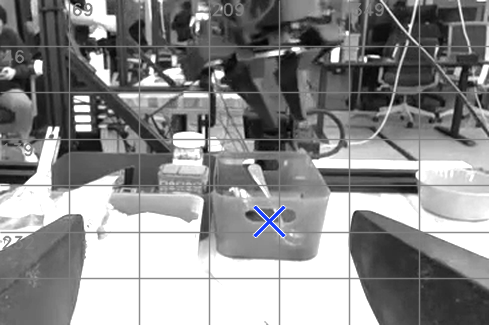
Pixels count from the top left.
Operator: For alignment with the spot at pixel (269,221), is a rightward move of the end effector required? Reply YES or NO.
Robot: YES.
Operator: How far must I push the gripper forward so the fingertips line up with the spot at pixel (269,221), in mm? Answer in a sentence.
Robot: Along where the gripper points, the separation between its tips and the spot at pixel (269,221) is 340 mm.
